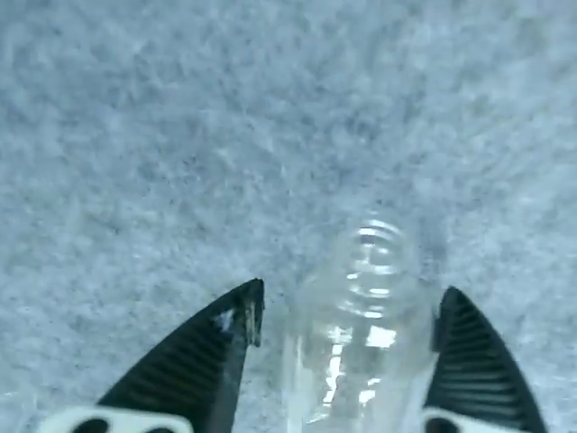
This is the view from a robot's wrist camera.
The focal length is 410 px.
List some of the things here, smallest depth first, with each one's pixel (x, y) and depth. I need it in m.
clear plastic bottle: [358, 339]; 0.132 m
clear plastic bottle: [17, 399]; 0.197 m

